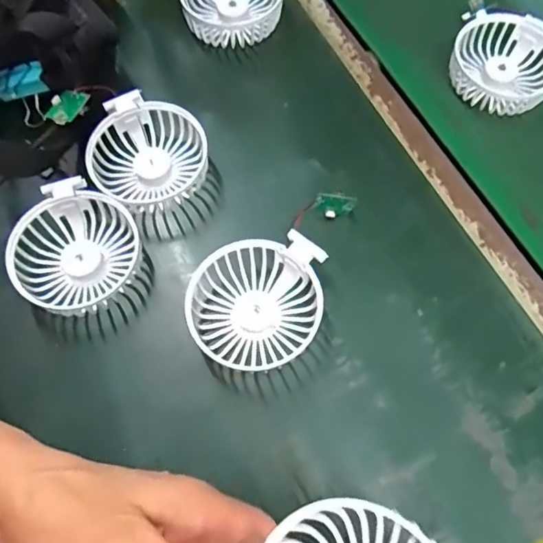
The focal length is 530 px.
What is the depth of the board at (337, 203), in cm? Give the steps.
Endpoints: (313, 204), (355, 206)
True size ≈ 3.2 cm
Apparent size = √((355 - 313)² + (206 - 204)²) = 42 px
Depth = focal length × true size / apparent size = 530 × 3.2 / 42 = 40.4 cm
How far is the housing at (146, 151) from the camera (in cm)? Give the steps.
Endpoints: (138, 89), (138, 213)
True size ≈ 9.6 cm
Apparent size = 213 - 89 = 124 px
Depth = focal length × true size / apparent size = 530 × 9.6 / 124 = 41.0 cm
